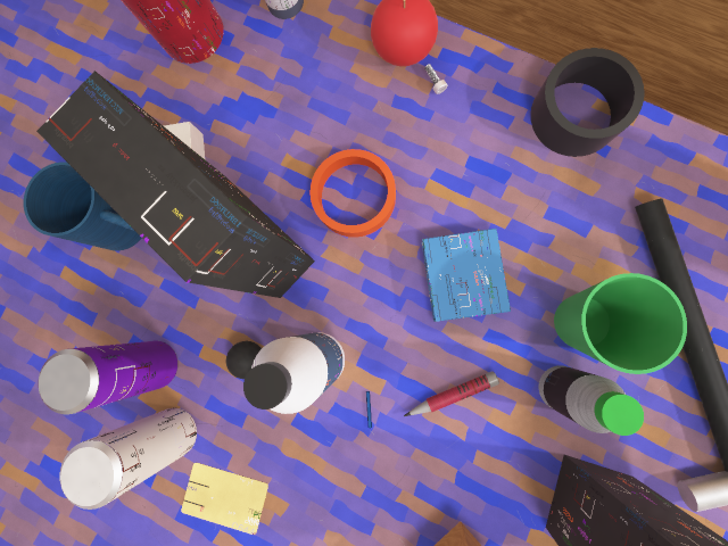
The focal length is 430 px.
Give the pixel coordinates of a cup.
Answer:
(625, 323)

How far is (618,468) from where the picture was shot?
1.406ft

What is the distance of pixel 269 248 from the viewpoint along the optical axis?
336mm

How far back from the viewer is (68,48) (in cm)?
53.2

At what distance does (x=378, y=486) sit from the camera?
446 mm

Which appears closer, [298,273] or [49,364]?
[49,364]

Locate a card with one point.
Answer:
(224, 498)

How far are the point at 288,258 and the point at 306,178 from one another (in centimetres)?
13.4

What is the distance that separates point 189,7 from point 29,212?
261 millimetres

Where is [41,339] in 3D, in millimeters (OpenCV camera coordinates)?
(-374, 77, 495)

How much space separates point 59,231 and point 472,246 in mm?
427

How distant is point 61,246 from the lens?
1.658 ft

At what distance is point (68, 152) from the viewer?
28.1 cm

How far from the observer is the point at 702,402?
419 mm

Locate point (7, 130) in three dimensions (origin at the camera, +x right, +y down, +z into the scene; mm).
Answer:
(-441, -177, 528)

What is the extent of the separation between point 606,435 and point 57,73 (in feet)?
2.484

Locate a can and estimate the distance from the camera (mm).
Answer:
(125, 457), 348 mm

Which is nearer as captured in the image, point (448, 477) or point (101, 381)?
point (101, 381)

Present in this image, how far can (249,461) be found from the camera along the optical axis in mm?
460
